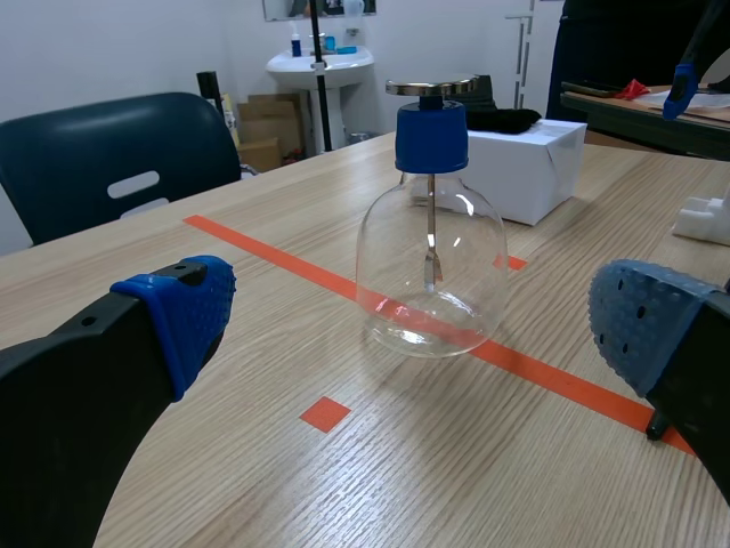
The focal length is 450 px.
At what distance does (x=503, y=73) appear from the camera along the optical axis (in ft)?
7.47

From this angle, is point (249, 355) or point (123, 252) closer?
point (249, 355)

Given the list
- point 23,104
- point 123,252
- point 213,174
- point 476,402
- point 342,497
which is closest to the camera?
point 342,497

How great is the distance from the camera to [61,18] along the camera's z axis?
1710 mm

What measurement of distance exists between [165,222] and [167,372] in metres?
0.45

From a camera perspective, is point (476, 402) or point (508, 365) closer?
point (476, 402)

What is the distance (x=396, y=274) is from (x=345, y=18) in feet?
8.85

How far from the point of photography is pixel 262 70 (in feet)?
8.50

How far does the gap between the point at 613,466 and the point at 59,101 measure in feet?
7.33

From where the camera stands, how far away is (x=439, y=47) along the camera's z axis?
2.38 metres

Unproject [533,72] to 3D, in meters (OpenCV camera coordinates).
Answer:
(0.807, -1.031, 2.188)

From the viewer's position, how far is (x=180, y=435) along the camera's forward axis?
23.2 cm

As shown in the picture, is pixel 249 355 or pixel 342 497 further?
pixel 249 355

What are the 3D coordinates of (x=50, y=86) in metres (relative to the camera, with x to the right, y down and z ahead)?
(-1.249, -0.770, 1.742)

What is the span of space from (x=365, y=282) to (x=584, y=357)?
140 mm

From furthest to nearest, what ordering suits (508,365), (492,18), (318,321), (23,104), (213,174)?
(492,18)
(23,104)
(213,174)
(318,321)
(508,365)

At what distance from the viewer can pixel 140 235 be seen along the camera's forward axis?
18.13 inches

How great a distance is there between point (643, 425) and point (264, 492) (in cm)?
18.8

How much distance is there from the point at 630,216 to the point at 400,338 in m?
0.32

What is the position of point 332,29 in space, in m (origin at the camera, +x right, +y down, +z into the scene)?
(-0.206, -1.428, 2.513)

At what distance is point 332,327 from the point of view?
1.012 ft

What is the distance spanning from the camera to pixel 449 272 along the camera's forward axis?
230 millimetres

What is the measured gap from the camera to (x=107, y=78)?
1.91m
